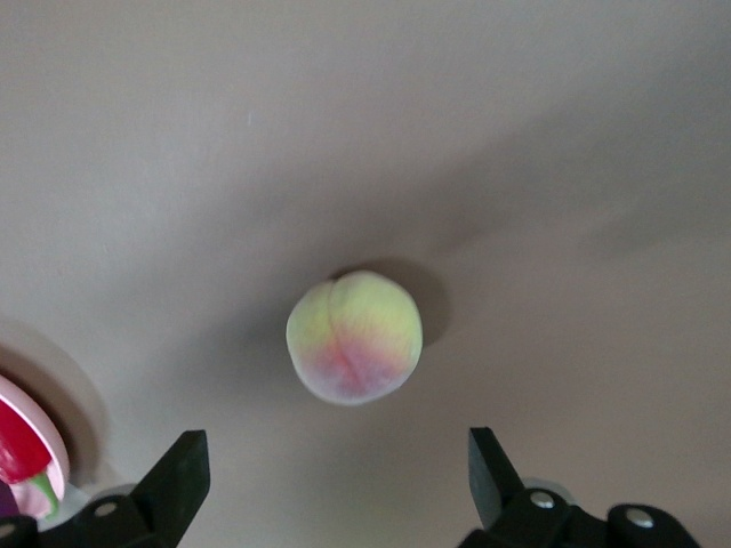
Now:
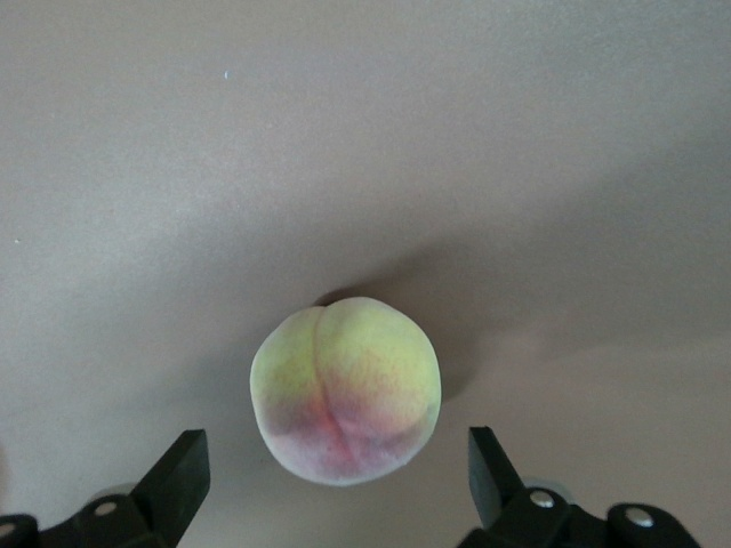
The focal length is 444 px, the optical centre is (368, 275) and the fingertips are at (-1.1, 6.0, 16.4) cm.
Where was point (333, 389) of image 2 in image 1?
[343, 336]
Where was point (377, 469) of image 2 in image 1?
[378, 390]
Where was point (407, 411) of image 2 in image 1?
[395, 348]
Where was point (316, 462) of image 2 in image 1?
[335, 386]
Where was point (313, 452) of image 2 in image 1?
[332, 379]
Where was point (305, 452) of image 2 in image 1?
[326, 379]
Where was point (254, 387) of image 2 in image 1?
[289, 339]
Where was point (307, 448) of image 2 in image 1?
[328, 376]
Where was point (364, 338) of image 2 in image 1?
[363, 301]
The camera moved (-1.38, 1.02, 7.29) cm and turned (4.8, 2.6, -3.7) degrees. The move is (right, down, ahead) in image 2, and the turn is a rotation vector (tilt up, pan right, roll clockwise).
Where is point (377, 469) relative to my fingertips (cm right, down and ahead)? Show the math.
Match in image 1: (378, 390)
Lens distortion: small
Without the rotation = (378, 390) rotated by (-4.8, -2.6, 3.7) degrees = (349, 430)
Shift in y = 430 − 469 = -39 px
Pixels from centre = 430 − 275 = 155 px
Depth = (focal length × move down − pixels from centre × move ahead) / shift = (444 × 1.02 − 155 × 7.29) / (-39) = (452.88 − 1129.95) / (-39) = -677.07 / (-39) = 17.4 cm
Right of the camera = (x − centre x) × depth / focal length = (377 − 368) × 17.4 / 444 = 0.4 cm
Down from the camera = (y − centre y) × depth / focal length = (469 − 275) × 17.4 / 444 = 7.6 cm
From the fingertips = (right, down, depth) − fingertips = (0.4, 7.6, 17.4) − (-1.1, 6.0, 16.4) = (1.5, 1.6, 1.0) cm
Between the fingers? no
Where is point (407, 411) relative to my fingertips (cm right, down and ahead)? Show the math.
Match in image 1: (395, 348)
Lens distortion: small
Without the rotation = (395, 348) rotated by (-4.8, -2.6, 3.7) degrees = (369, 388)
Shift in x = 369 − 407 = -38 px
Pixels from centre = 369 − 368 = 1 px
Depth = (focal length × move right − pixels from centre × move ahead) / shift = (444 × (-1.38) − 1 × 7.29) / (-38) = (-612.72 − 7.29) / (-38) = -620.01 / (-38) = 16.3 cm
Right of the camera = (x − centre x) × depth / focal length = (407 − 368) × 16.3 / 444 = 1.4 cm
Down from the camera = (y − centre y) × depth / focal length = (411 − 275) × 16.3 / 444 = 5.0 cm
From the fingertips = (right, down, depth) − fingertips = (1.4, 5.0, 16.3) − (-1.1, 6.0, 16.4) = (2.5, -1.0, -0.1) cm
Between the fingers? maybe
